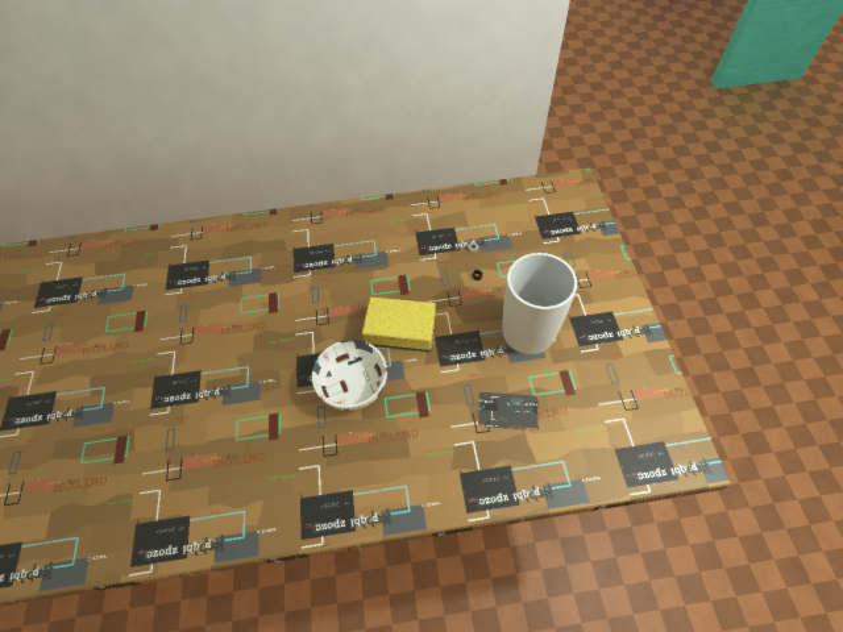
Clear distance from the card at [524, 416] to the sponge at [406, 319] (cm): 10.2
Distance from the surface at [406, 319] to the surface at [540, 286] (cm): 21.2
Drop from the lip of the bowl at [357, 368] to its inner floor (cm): 3.5
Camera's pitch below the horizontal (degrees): 58
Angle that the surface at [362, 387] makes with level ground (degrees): 0
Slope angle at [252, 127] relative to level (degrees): 90
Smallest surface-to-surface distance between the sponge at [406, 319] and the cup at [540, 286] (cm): 10.6
